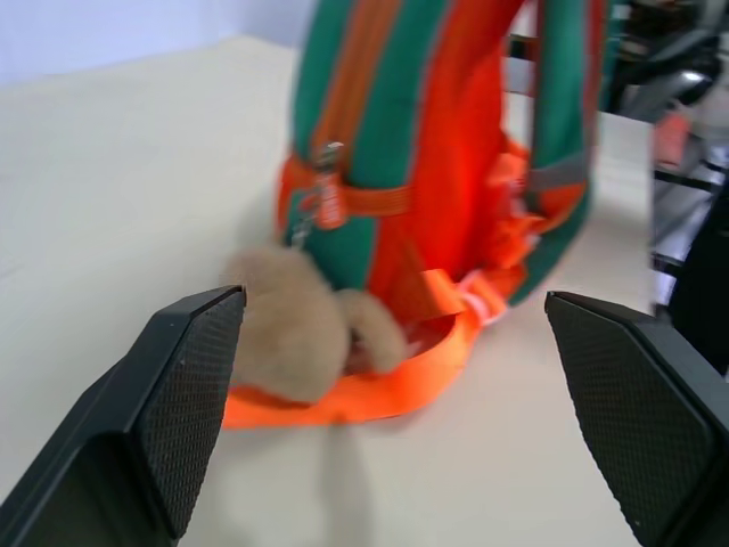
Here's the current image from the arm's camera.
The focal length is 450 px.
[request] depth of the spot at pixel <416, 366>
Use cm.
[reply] approximately 21.0 centimeters
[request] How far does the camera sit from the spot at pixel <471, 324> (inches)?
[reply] approximately 9.2 inches
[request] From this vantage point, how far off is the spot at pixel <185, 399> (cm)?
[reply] approximately 7.1 centimeters
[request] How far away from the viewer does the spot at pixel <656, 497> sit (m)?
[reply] approximately 0.067 meters
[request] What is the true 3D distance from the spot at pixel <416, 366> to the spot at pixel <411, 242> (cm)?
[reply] approximately 5.8 centimeters
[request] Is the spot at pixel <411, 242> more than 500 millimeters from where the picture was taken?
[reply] no
